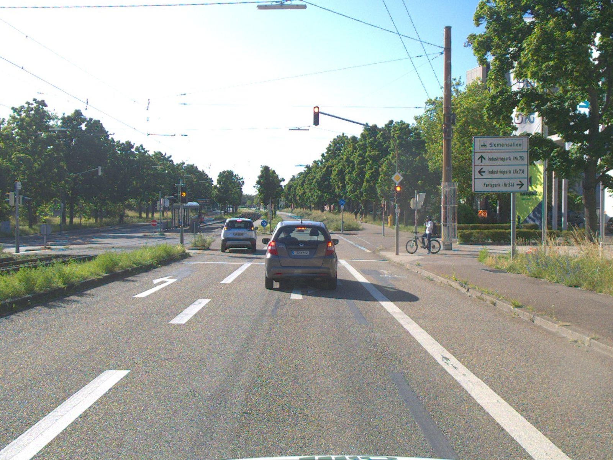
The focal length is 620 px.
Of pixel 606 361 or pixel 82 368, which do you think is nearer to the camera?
pixel 82 368

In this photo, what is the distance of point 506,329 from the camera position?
9183 mm

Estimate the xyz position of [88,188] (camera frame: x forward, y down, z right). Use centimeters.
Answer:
(7739, -488, -2716)

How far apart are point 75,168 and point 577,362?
75.8 meters

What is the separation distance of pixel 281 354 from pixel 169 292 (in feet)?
21.5

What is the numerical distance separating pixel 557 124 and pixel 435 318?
48.5ft

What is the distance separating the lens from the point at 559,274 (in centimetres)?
1571

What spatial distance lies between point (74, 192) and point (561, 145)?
218ft

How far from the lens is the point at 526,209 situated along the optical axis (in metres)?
61.3

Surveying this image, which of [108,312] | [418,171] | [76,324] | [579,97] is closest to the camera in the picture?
[76,324]

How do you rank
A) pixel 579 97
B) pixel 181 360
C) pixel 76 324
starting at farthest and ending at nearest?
pixel 579 97 > pixel 76 324 > pixel 181 360

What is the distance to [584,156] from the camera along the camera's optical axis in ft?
71.2

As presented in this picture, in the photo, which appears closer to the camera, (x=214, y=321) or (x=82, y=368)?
(x=82, y=368)

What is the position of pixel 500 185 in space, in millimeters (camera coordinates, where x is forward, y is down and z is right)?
(20737, -1420, 6528)

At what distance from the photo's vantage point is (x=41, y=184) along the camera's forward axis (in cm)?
6501

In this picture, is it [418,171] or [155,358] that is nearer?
[155,358]

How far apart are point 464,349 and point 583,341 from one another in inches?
74.7

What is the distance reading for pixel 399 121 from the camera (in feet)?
214

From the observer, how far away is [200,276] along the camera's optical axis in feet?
55.5

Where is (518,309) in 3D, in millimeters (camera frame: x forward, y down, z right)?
(10993, 1355, 3780)

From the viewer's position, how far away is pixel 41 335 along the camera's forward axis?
26.6 ft

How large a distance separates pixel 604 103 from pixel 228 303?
52.7ft

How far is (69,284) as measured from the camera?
1303cm
